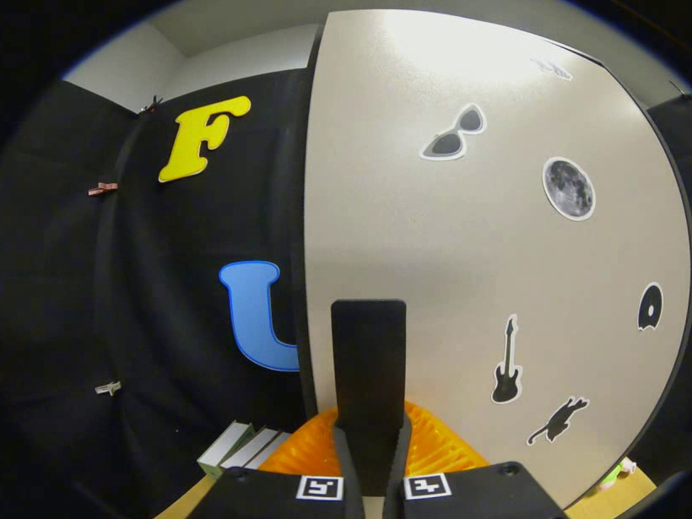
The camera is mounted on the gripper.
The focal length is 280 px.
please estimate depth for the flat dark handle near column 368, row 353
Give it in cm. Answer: 10.7
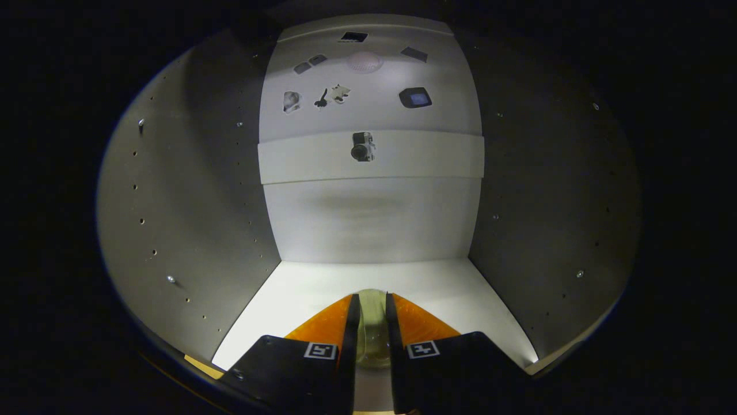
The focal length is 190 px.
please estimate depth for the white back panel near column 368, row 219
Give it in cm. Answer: 28.0
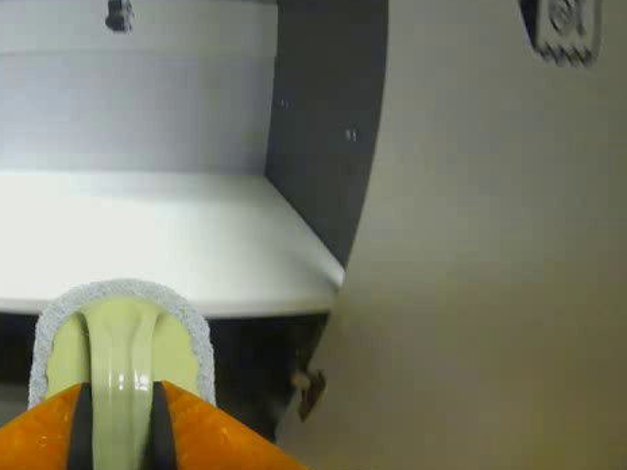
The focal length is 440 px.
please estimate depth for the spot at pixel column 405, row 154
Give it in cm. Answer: 25.7
